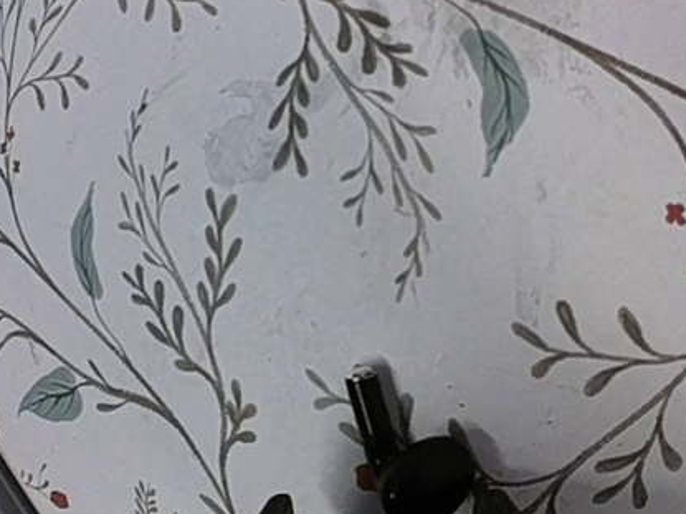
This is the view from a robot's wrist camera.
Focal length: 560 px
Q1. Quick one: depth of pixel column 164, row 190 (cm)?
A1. 12.3

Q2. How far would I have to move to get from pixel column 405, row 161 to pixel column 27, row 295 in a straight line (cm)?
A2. 11.5

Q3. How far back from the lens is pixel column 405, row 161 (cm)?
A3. 10.1

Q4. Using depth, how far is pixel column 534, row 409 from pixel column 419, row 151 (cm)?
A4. 5.1

